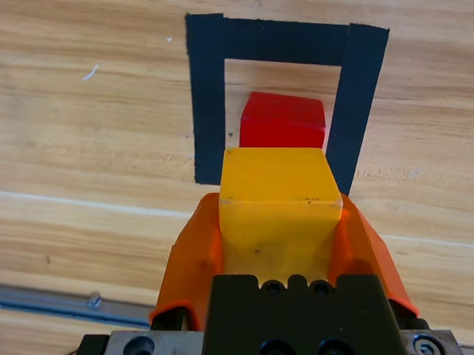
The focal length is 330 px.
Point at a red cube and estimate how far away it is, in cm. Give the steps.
Location: (275, 121)
Edges: (241, 119), (324, 120)
Size in the image = √((324 - 241)² + (120 - 119)²) = 83 px
Physical size ≈ 3.9 cm
Depth = focal length · physical size / size in the image = 330 · 3.9 / 83 = 15.5 cm
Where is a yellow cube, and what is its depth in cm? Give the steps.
Location: (281, 202)
Edges: (220, 215), (340, 215)
Size in the image = 340 - 220 = 120 px
Physical size ≈ 4.1 cm
Depth = focal length · physical size / size in the image = 330 · 4.1 / 120 = 11.3 cm
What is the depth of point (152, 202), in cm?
23.9
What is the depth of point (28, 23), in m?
0.18
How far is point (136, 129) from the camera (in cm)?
20.8
